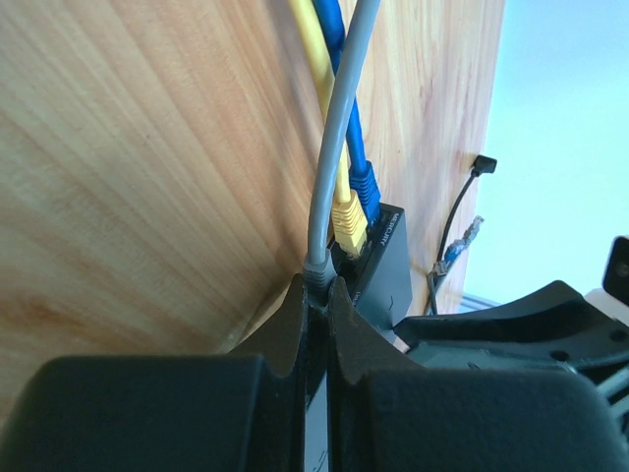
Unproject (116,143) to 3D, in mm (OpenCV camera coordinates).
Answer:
(-40, -19, 75)

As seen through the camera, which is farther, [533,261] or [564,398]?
[533,261]

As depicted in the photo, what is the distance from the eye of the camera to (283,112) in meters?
0.119

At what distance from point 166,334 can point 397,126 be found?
0.164 metres

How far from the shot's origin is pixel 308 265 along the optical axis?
0.130 m

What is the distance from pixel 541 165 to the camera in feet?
1.830

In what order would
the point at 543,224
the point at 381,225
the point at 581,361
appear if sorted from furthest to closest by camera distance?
the point at 543,224, the point at 581,361, the point at 381,225

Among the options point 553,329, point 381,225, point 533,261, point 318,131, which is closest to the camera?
point 318,131

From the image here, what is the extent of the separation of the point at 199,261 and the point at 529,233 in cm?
71.9

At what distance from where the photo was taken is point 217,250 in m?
0.109

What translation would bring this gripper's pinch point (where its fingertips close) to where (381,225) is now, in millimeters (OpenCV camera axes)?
(28, -26, 22)

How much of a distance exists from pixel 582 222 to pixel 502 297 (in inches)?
14.14

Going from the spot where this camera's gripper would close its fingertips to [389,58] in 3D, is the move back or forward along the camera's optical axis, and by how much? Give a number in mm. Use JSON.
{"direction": "forward", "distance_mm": 30}

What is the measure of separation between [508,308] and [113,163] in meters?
0.238

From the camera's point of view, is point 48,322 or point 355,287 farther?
point 355,287

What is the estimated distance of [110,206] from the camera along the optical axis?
0.077m

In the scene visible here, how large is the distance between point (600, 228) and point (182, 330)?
69.6 cm

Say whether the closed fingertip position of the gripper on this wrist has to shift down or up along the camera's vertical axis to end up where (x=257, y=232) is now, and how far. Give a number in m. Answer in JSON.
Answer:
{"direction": "up", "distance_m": 0.022}

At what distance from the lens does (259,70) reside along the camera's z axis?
0.105 m

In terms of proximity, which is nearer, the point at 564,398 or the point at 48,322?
the point at 564,398

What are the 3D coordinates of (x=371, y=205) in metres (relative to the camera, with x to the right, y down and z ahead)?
(0.021, -0.014, 0.159)

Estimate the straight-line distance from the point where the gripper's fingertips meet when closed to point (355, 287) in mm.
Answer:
17

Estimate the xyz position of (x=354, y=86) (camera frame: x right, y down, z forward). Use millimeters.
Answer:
(9, -42, 104)

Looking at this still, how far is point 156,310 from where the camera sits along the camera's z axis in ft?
0.312

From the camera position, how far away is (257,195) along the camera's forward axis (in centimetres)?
11.8

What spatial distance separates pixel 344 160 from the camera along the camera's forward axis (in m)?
0.127

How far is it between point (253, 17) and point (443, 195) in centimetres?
32.1
